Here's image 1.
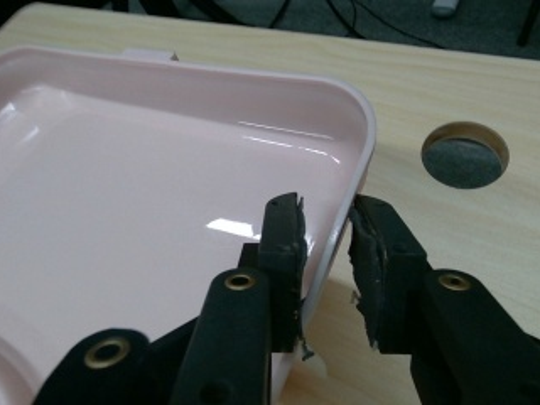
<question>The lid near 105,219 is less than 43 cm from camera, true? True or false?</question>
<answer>True.</answer>
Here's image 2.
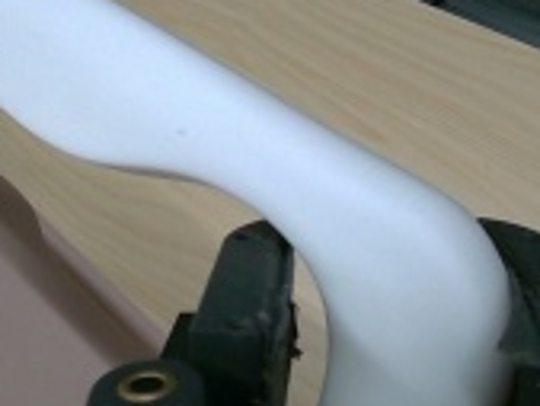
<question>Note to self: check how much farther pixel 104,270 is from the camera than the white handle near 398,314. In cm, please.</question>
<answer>33.1 cm.</answer>
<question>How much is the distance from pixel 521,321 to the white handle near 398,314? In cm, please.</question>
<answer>1.5 cm.</answer>
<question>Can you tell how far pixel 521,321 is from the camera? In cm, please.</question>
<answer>7.9 cm.</answer>
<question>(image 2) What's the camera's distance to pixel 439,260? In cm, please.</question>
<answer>7.7 cm.</answer>
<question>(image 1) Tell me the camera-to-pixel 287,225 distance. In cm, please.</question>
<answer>8.7 cm.</answer>
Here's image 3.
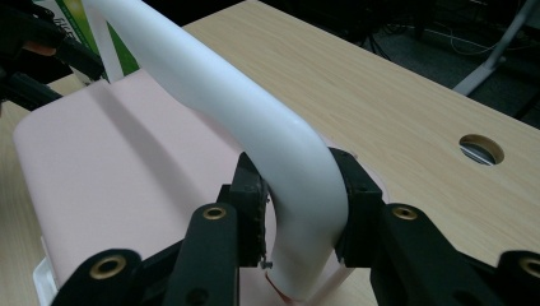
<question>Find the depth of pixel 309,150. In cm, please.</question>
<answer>7.5 cm.</answer>
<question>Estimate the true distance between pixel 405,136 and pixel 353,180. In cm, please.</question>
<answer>31.8 cm.</answer>
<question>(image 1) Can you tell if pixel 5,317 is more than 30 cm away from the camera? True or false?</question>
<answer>False.</answer>
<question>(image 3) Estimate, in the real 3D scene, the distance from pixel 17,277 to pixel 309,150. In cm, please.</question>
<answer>34.1 cm.</answer>
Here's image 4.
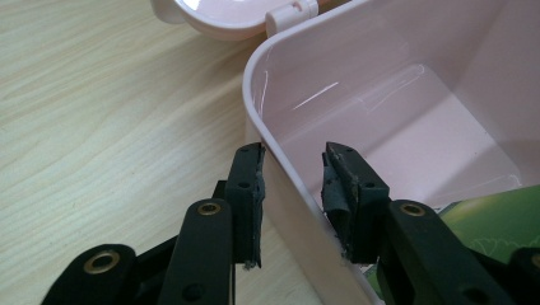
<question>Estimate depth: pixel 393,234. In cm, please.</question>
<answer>6.7 cm.</answer>
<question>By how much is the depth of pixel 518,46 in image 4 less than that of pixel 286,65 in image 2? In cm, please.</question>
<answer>27.5 cm.</answer>
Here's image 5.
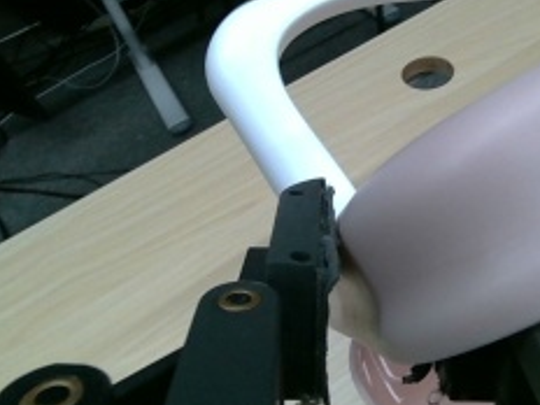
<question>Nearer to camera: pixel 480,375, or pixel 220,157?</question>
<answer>Pixel 480,375.</answer>
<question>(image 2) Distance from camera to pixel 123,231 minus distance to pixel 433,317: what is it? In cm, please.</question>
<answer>34.6 cm.</answer>
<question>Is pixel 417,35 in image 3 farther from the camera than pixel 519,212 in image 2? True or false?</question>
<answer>True.</answer>
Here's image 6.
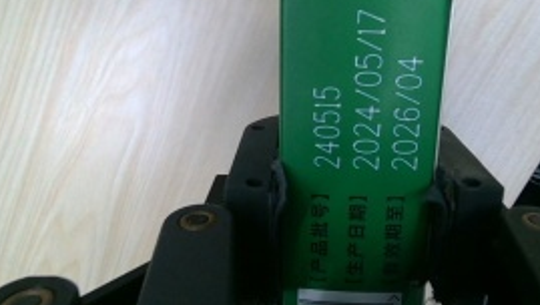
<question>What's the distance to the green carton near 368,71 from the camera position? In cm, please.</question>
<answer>7.7 cm.</answer>
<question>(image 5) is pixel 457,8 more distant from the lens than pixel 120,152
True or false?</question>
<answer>False.</answer>
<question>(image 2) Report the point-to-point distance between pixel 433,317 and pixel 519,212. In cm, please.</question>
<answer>31.2 cm.</answer>
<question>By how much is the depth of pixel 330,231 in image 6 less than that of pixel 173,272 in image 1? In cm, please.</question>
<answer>7.2 cm.</answer>
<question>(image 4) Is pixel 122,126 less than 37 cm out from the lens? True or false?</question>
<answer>True.</answer>
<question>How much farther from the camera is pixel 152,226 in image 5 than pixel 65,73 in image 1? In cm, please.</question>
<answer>23.4 cm.</answer>
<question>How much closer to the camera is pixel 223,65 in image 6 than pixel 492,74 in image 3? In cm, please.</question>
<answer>113.5 cm.</answer>
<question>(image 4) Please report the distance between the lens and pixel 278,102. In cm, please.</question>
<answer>19.0 cm.</answer>
